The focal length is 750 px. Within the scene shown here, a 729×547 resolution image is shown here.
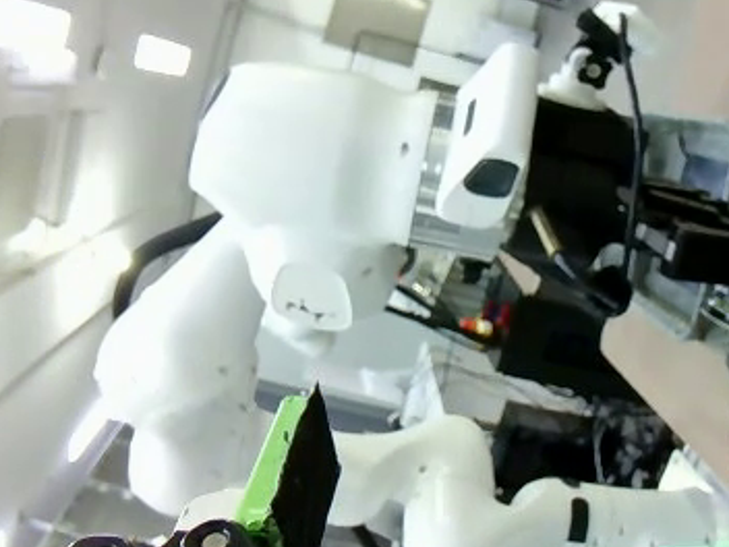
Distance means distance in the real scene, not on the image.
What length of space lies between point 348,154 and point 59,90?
114.04 inches

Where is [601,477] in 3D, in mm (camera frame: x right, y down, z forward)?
(912, 821, 2842)

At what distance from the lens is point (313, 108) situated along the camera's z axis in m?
0.381

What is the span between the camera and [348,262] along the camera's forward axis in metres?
0.396

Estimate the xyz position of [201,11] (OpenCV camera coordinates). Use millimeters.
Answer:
(-1009, -1541, 4331)

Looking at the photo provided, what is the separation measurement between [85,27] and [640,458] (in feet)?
9.207

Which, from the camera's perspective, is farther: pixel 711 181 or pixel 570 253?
pixel 711 181

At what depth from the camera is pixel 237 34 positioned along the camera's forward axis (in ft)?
15.888

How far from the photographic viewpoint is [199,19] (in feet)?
14.171

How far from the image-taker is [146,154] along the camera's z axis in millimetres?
4018

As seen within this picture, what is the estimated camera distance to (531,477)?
9.729ft

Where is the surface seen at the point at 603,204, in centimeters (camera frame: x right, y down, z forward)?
(12.4, -3.5, 38.3)

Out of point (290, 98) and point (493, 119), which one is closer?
point (493, 119)

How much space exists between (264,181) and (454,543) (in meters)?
0.562

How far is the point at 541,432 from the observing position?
9.366ft

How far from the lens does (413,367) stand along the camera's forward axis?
8.637 ft

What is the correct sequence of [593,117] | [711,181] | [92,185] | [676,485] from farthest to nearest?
[92,185]
[676,485]
[711,181]
[593,117]

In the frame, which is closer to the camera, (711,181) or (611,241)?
(611,241)

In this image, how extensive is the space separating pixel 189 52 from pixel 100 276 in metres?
1.447

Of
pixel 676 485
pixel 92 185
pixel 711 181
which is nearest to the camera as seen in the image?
pixel 711 181

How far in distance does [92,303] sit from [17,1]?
1.658 meters

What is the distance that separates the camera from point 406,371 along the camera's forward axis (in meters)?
2.669

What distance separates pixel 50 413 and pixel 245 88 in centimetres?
343.1
